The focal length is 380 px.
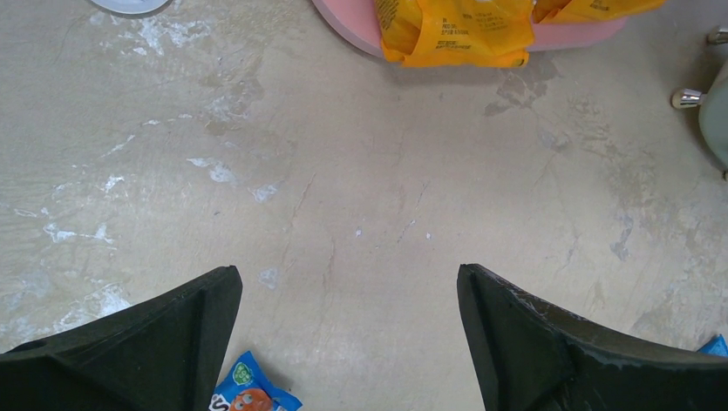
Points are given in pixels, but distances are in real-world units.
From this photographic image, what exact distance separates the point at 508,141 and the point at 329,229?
21.3 cm

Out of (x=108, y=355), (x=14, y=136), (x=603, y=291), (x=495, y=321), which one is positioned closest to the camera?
(x=108, y=355)

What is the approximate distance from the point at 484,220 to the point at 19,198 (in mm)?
377

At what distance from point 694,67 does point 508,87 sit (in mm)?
326

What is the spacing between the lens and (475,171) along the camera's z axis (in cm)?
37.7

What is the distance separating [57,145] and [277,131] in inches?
5.94

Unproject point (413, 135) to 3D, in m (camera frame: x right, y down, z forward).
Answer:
(0.047, -0.066, 0.353)

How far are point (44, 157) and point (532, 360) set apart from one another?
0.316 meters

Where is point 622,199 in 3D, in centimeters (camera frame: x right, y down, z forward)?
(31.9, -0.7, 45.2)

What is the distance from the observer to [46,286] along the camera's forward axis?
0.838ft

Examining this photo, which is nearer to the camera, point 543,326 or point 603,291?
point 543,326

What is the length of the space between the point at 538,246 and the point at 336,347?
0.793 feet

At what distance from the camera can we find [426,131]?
14.10 inches

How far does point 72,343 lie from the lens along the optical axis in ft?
0.241

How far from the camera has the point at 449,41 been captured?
272 millimetres

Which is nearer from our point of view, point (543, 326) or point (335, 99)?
point (543, 326)

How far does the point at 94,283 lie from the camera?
0.869 feet

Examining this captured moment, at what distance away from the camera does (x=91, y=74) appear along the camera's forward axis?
0.873ft

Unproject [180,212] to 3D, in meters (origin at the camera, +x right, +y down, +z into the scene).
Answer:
(-0.139, 0.005, 0.284)

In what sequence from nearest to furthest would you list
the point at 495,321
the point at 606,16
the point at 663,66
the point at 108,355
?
the point at 108,355, the point at 495,321, the point at 606,16, the point at 663,66

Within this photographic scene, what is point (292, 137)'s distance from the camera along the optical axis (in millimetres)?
314

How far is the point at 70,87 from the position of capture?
262mm

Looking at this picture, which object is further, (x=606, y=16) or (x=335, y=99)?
(x=606, y=16)
